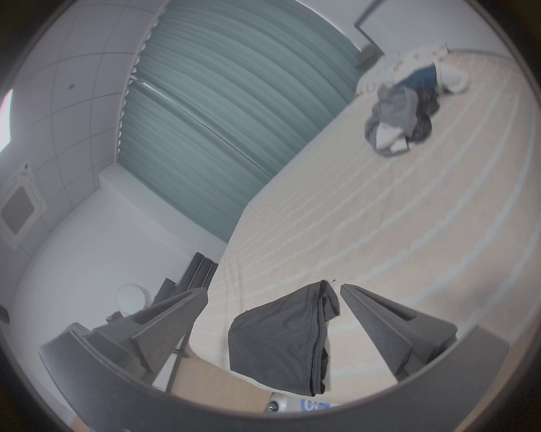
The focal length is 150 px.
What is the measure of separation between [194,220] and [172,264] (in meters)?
0.876

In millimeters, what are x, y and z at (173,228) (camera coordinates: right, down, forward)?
(-1657, 205, 2215)

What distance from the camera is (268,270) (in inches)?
20.00

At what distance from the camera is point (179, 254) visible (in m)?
2.312

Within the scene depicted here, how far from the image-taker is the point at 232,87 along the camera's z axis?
117.7 cm

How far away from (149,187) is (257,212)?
2.424 m

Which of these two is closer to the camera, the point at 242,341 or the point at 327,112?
the point at 242,341

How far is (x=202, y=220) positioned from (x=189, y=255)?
27.02 inches

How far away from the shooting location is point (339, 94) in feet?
3.582

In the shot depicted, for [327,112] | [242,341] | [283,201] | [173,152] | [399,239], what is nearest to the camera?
[399,239]

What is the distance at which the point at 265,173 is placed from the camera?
1779mm

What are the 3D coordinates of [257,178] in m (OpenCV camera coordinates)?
(-0.166, -0.482, 1.842)

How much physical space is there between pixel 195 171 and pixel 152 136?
865mm

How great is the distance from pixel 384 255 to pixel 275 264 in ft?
1.137

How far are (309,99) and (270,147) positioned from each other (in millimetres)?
663

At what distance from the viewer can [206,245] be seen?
2.481m

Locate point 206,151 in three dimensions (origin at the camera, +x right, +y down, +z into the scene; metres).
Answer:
(-0.817, -0.824, 1.684)

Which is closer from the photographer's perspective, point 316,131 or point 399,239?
point 399,239

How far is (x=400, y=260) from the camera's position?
0.194 m

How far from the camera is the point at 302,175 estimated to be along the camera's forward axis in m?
0.823

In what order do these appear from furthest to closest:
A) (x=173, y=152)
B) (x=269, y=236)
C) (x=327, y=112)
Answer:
(x=173, y=152) > (x=327, y=112) > (x=269, y=236)

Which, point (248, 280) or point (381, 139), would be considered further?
point (248, 280)

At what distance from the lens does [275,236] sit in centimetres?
62.9
